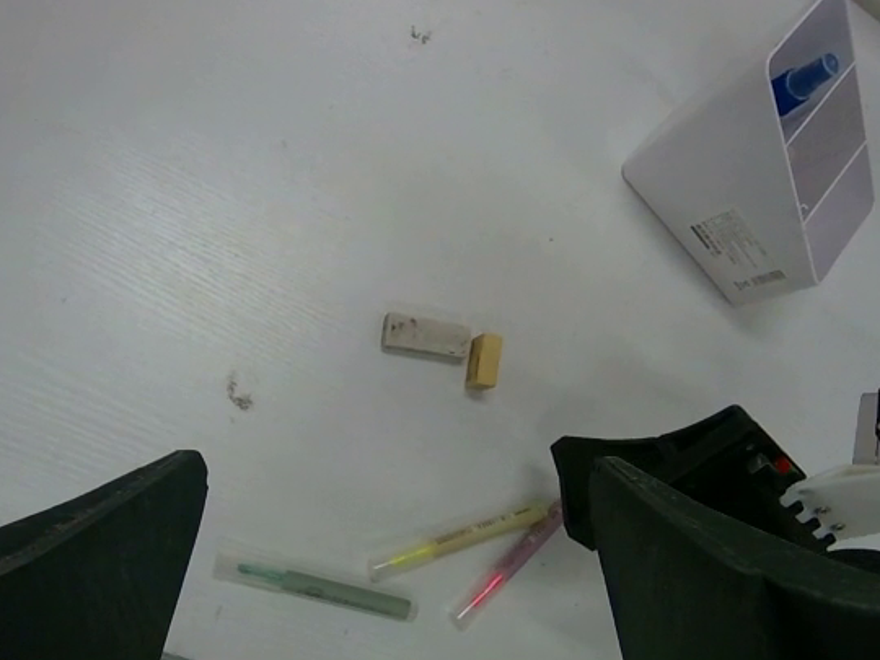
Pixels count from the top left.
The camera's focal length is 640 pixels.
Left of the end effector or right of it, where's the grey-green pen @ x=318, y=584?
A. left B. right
A

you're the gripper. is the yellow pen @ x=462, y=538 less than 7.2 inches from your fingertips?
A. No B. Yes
A

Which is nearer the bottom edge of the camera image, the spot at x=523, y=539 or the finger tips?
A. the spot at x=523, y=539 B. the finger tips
A

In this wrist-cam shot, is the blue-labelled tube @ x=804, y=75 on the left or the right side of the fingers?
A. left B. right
B

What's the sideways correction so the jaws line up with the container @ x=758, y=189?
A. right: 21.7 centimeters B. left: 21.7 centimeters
A

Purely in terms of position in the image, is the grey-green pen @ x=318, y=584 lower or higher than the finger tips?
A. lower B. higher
A

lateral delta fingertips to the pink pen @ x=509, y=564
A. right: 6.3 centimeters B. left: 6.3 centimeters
A

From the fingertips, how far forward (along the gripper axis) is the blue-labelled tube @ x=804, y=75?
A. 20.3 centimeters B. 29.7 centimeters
B

